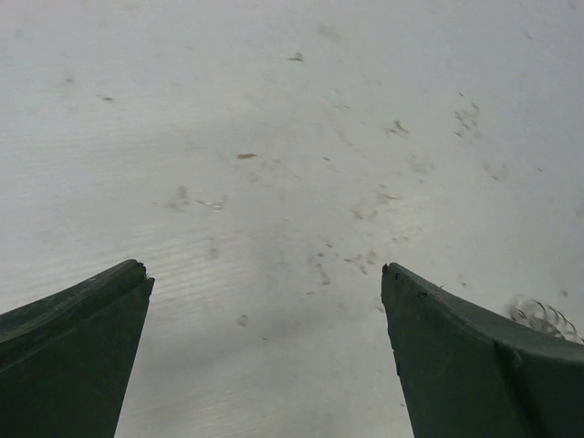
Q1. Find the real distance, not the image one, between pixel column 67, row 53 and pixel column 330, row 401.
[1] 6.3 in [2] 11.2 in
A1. 2

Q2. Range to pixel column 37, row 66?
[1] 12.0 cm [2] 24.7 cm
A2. 2

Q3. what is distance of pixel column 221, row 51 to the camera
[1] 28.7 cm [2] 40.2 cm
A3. 1

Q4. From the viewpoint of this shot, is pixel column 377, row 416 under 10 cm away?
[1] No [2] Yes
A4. 1

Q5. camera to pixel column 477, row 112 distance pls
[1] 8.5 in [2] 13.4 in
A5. 2

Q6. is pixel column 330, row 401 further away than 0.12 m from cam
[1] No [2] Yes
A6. 2

